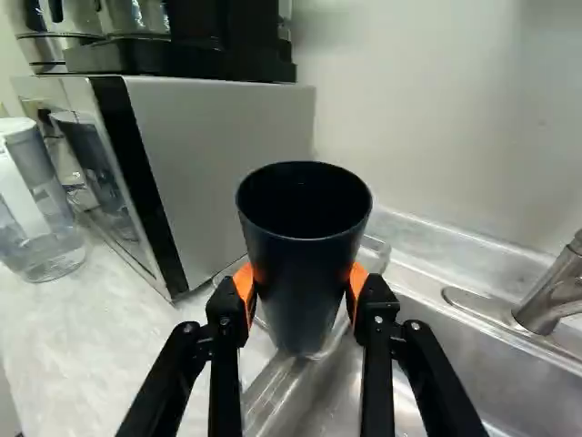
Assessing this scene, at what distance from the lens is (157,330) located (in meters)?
0.33

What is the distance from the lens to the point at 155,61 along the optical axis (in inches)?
9.39

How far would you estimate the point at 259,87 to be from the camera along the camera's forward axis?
326mm

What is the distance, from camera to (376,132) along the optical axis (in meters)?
0.47

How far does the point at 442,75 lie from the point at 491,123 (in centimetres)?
11.8

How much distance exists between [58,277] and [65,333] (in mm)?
142

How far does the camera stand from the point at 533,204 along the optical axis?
37.0 cm

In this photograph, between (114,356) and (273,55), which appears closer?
(114,356)

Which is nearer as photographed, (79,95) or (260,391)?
(79,95)

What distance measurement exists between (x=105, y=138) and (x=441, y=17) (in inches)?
20.09

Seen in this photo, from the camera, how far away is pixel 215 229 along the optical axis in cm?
35.1

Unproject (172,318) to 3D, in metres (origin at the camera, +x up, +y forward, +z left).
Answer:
(-0.145, 0.348, 0.203)

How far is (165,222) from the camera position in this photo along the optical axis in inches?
11.08

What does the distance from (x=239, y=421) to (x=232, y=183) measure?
31.4 cm

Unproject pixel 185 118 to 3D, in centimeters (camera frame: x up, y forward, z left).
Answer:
(12.8, 25.5, 13.3)

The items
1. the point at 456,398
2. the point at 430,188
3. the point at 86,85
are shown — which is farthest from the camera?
the point at 430,188

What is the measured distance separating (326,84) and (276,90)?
0.19 m

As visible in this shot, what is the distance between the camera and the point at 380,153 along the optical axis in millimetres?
480

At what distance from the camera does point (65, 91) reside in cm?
22.4

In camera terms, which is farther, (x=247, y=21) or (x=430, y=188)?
(x=430, y=188)

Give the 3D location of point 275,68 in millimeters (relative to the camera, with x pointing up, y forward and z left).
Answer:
(279, 379, 40)

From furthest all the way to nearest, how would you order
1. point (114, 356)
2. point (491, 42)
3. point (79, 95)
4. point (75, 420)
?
point (491, 42), point (114, 356), point (75, 420), point (79, 95)

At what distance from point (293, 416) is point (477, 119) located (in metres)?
0.53
